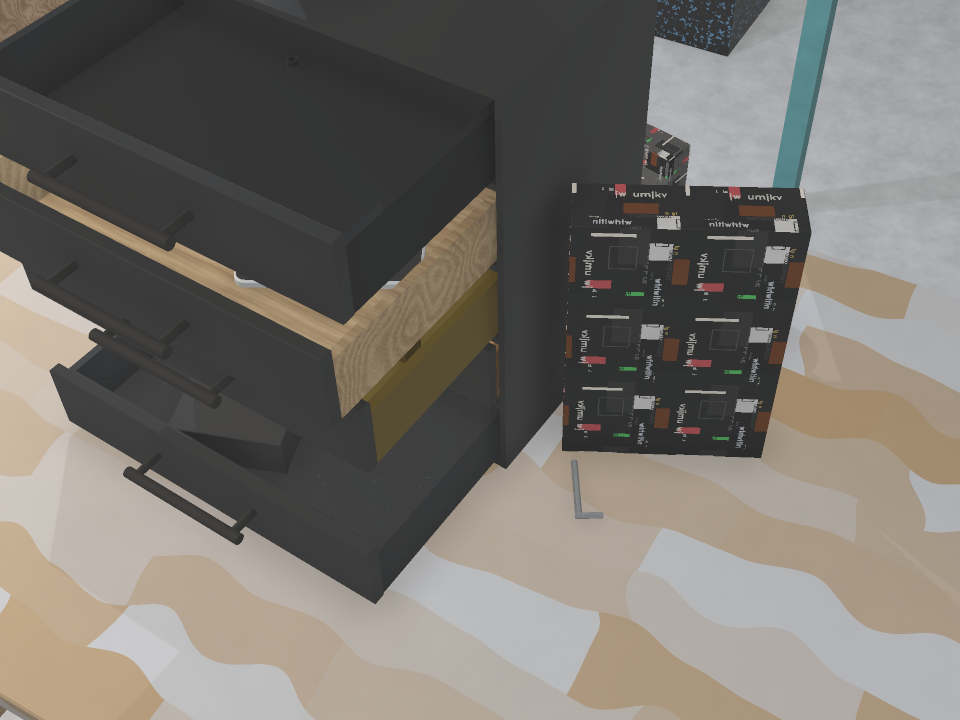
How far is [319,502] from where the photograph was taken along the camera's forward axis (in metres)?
1.170

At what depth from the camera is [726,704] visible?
103.4cm

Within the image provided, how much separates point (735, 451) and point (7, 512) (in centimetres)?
68.4

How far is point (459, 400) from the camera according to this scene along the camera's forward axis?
4.106 ft

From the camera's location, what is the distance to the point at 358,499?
1172 millimetres

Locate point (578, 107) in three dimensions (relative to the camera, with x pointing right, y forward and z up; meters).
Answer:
(0.078, 1.008, 0.201)

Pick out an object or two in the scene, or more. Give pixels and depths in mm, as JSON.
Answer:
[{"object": "hex key", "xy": [578, 496], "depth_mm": 1173}]

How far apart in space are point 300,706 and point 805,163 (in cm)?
226.3

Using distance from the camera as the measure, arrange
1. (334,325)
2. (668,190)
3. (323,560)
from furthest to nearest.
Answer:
(323,560)
(668,190)
(334,325)

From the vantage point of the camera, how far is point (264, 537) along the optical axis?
114.6cm

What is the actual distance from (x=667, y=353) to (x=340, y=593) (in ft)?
1.166

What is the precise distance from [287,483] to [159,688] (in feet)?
0.730

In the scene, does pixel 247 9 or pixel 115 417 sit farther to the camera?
pixel 115 417

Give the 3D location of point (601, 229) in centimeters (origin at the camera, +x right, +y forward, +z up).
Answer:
(9.7, 100.8, 10.4)

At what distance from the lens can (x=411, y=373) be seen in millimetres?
977

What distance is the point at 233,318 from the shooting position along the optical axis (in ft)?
2.891

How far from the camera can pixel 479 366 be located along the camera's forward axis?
3.607 ft

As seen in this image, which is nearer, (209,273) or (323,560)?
(209,273)
